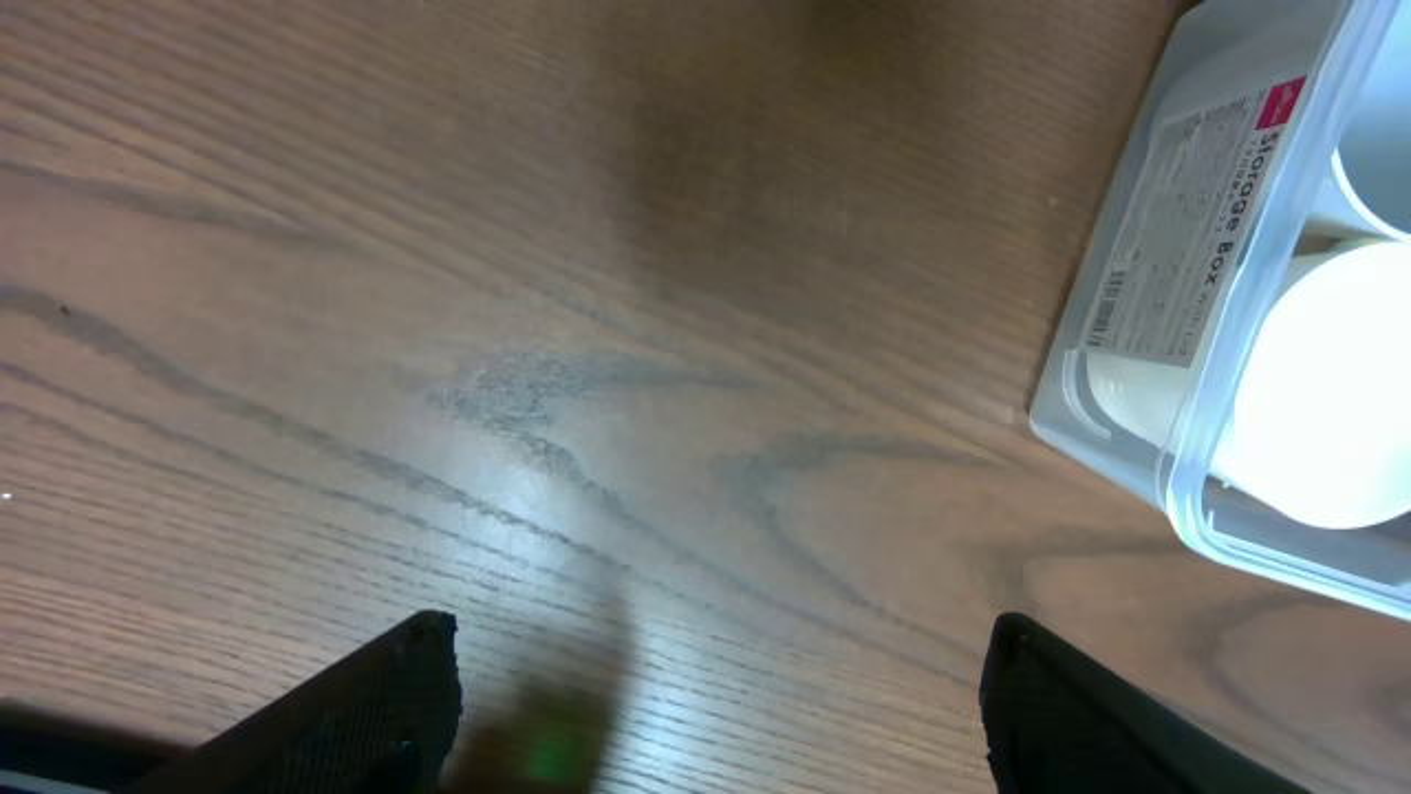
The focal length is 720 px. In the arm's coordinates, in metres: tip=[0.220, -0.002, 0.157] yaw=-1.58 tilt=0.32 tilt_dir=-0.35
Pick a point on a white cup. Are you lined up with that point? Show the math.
White cup: at (1315, 440)
Where the gripper would land: (665, 423)
Gap right in the picture ≈ 0.172 m
Gap up in the picture ≈ 0.010 m, ignoring height (the point only appears below the landing spot because of the viewpoint)
Picture right, in the arm's axes = (cos(yaw), sin(yaw)) = (cos(-1.58), sin(-1.58)) = (-0.009, -1.000)
Picture up, in the arm's axes = (-sin(yaw), cos(yaw)) = (1.000, -0.009)
Move = gap right × picture right + gap up × picture up = 0.172 × (-0.009, -1.000) + 0.010 × (1.000, -0.009) = (0.008, -0.172) m
New position = tip + move = (0.220, -0.002) + (0.008, -0.172) = (0.228, -0.174) m
Length of the move = √(0.008² + (-0.172)²) = 0.172 m
Lined up (within 0.02 m)? 0.172 ≥ 0.02, so no
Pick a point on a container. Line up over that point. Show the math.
Container: at (1271, 62)
Where the gripper would land: (665, 423)
Gap right in the picture ≈ 0.163 m
Gap up in the picture ≈ 0.111 m
Picture right, in the arm's axes = (cos(yaw), sin(yaw)) = (cos(-1.58), sin(-1.58)) = (-0.009, -1.000)
Picture up, in the arm's axes = (-sin(yaw), cos(yaw)) = (1.000, -0.009)
Move = gap right × picture right + gap up × picture up = 0.163 × (-0.009, -1.000) + 0.111 × (1.000, -0.009) = (0.110, -0.164) m
New position = tip + move = (0.220, -0.002) + (0.110, -0.164) = (0.330, -0.166) m
Length of the move = √(0.110² + (-0.164)²) = 0.197 m
Lined up already (within 0.02 m)? 0.197 ≥ 0.02, so no
